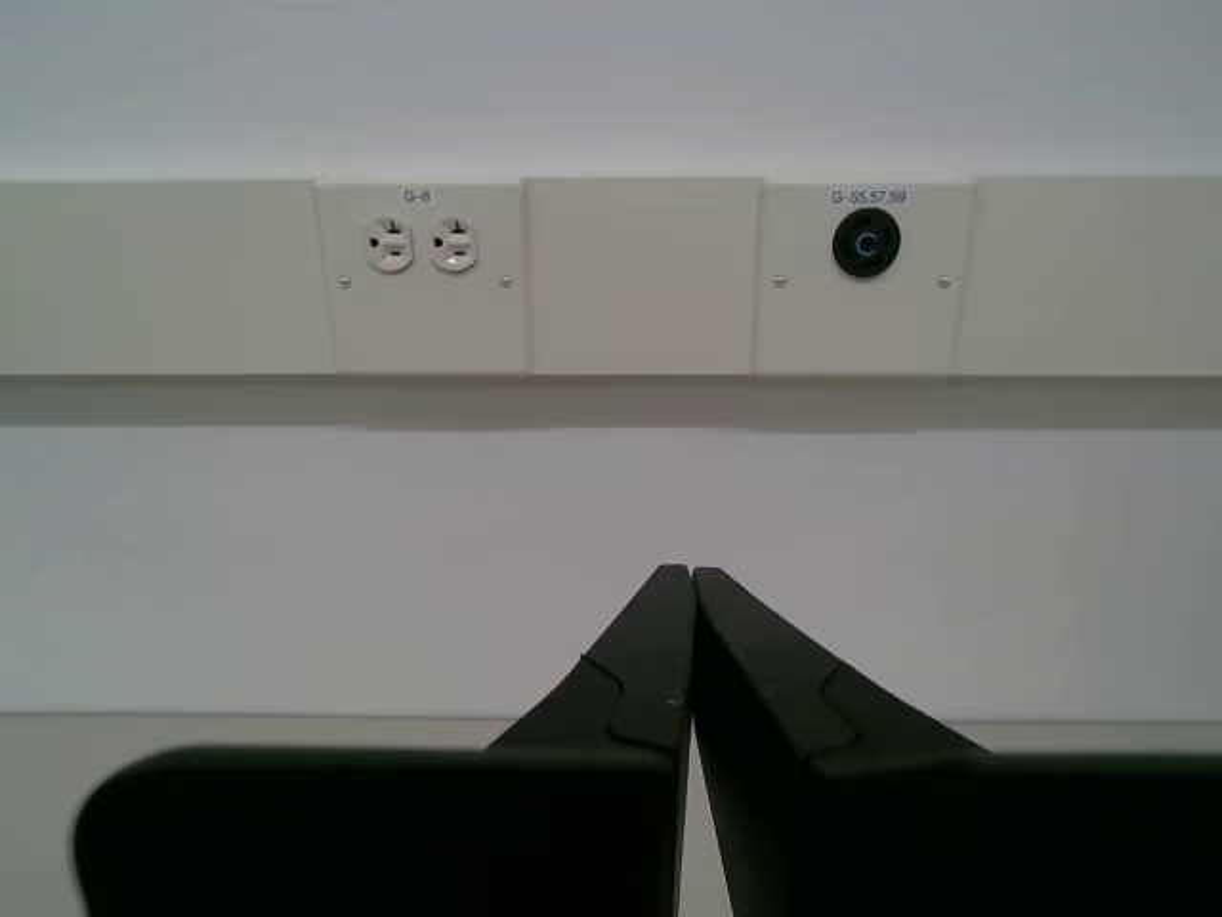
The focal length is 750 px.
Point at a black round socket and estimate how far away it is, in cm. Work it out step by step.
Pixel: (867, 234)
Endpoints: (866, 209), (866, 277)
Size in pixels = 277 - 209 = 68 px
True size ~ 3.5 cm
Distance = focal length * true size / size in pixels = 750 * 3.5 / 68 = 38.6 cm
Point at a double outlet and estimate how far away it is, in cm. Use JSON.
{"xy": [388, 237], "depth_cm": 38.4}
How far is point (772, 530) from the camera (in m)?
0.48
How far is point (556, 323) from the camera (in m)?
0.40
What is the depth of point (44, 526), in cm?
47.9
